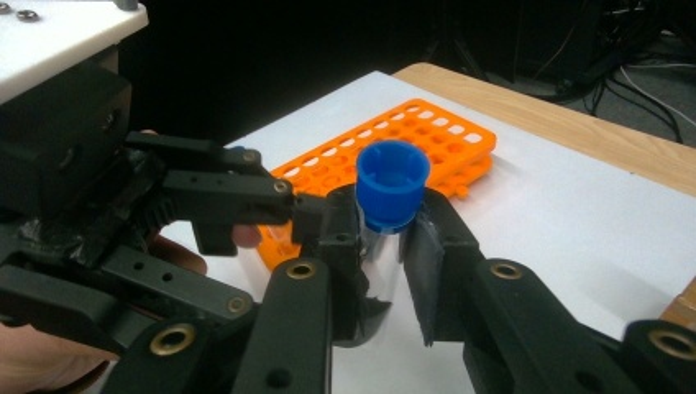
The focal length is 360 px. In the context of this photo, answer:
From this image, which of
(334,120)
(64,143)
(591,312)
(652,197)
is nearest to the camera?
(64,143)

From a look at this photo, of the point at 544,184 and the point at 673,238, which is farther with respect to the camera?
the point at 544,184

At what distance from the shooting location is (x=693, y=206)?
29.6cm

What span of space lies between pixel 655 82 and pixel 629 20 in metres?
0.280

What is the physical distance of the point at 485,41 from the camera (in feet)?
4.759

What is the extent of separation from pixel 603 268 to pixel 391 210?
272 mm

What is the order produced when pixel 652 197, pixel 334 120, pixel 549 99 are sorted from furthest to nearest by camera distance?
pixel 549 99, pixel 334 120, pixel 652 197

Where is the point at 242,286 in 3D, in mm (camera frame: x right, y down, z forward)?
(-97, 83, 328)

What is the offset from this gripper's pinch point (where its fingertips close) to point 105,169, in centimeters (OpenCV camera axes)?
(-10.1, -1.7, 2.3)

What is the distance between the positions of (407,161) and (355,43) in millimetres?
1369

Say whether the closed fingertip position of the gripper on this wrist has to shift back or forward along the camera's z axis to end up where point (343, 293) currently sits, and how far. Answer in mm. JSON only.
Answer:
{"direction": "back", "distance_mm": 33}

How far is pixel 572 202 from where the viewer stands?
1.058 ft

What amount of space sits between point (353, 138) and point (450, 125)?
0.332ft

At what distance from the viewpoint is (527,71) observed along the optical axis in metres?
1.457

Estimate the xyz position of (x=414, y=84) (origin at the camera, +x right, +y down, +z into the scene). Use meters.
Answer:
(0.111, -0.185, 0.589)

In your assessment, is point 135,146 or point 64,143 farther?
point 135,146

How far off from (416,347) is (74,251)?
0.219 metres

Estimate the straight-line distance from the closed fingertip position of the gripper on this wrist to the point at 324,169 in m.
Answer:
0.247

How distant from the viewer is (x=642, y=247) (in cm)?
27.7

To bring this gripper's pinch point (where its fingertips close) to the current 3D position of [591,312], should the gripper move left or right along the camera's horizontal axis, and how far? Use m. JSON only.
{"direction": "right", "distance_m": 0.163}

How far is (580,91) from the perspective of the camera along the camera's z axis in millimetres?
1506

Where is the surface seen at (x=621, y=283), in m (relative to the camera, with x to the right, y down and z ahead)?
(0.201, 0.064, 0.260)

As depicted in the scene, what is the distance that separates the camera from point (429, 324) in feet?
0.276

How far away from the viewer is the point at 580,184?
337mm

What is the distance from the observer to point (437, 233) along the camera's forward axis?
7.8 centimetres

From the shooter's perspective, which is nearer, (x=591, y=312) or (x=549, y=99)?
(x=591, y=312)

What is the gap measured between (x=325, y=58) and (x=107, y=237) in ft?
4.071
